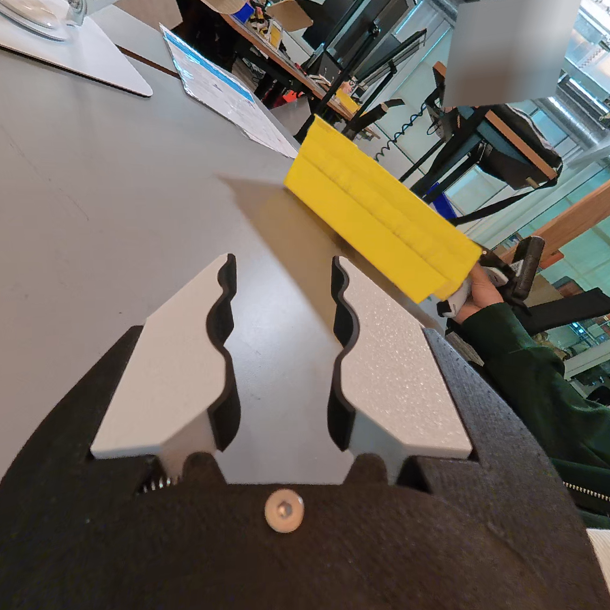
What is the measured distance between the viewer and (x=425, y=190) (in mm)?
1718

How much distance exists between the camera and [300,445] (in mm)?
210

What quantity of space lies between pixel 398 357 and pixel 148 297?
6.55 inches

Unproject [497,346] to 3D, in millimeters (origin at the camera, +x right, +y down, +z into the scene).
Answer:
(289, 62, 514)

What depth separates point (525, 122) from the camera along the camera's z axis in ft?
4.786

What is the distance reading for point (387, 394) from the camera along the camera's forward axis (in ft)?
0.247

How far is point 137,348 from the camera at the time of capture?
8.3 centimetres

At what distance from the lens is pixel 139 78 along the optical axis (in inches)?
14.69

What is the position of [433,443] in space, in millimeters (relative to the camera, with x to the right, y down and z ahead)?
(25, 27, 67)

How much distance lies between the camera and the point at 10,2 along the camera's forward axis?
268 mm

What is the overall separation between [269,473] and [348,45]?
55.76 inches

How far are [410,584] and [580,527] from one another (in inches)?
1.27

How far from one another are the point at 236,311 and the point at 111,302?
89mm

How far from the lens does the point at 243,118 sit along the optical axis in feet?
1.909

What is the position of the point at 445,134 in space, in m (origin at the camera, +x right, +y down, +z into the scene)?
(0.876, -1.072, 2.041)

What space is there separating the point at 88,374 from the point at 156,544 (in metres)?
0.045

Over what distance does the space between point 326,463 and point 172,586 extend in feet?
0.614

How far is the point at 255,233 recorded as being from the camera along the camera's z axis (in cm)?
34.4
